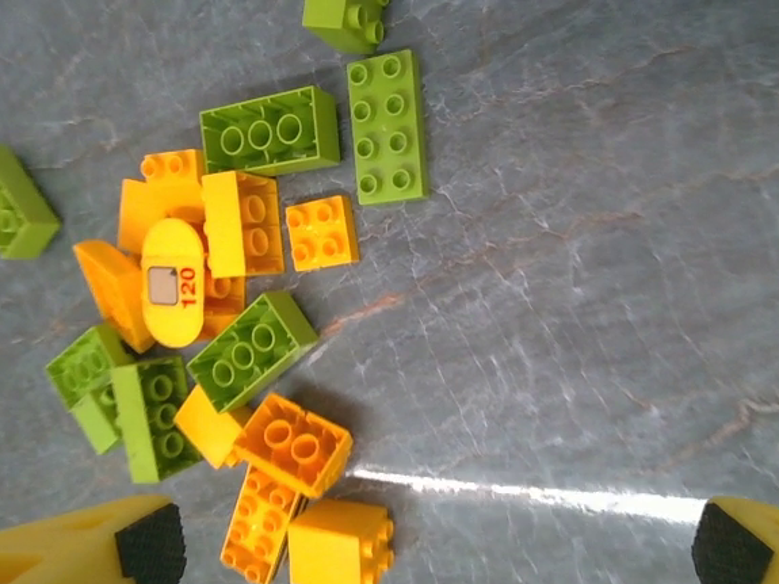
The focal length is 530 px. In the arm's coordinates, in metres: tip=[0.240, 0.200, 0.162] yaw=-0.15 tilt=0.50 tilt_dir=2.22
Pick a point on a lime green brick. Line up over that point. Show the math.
Lime green brick: pixel (152, 392)
Where the gripper would land: (561, 367)
Gap right in the image ≈ -0.209 m
Gap up in the image ≈ -0.023 m
Image right, in the arm's axes = (cos(yaw), sin(yaw)) = (cos(-0.15), sin(-0.15)) = (0.989, -0.149)
Image up, in the arm's axes = (-sin(yaw), cos(yaw)) = (0.149, 0.989)
Move = gap right × image right + gap up × image up = -0.209 × (0.989, -0.149) + (-0.023) × (0.149, 0.989) = (-0.210, 0.008) m
Goal = tip + move = (0.240, 0.200) + (-0.210, 0.008) = (0.030, 0.208) m
Length of the move = √((-0.210)² + 0.008²) = 0.210 m
Lined up already (within 0.02 m)? 0.210 ≥ 0.02, so no
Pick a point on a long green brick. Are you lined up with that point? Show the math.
Long green brick: pixel (386, 121)
Where the gripper would land: (561, 367)
Gap right in the image ≈ -0.077 m
Gap up in the image ≈ 0.108 m
Image right, in the arm's axes = (cos(yaw), sin(yaw)) = (cos(-0.15), sin(-0.15)) = (0.989, -0.149)
Image up, in the arm's axes = (-sin(yaw), cos(yaw)) = (0.149, 0.989)
Move = gap right × image right + gap up × image up = -0.077 × (0.989, -0.149) + 0.108 × (0.149, 0.989) = (-0.060, 0.118) m
Goal = tip + move = (0.240, 0.200) + (-0.060, 0.118) = (0.180, 0.318) m
Length of the move = √((-0.060)² + 0.118²) = 0.132 m
Lined up (within 0.02 m)? 0.132 ≥ 0.02, so no
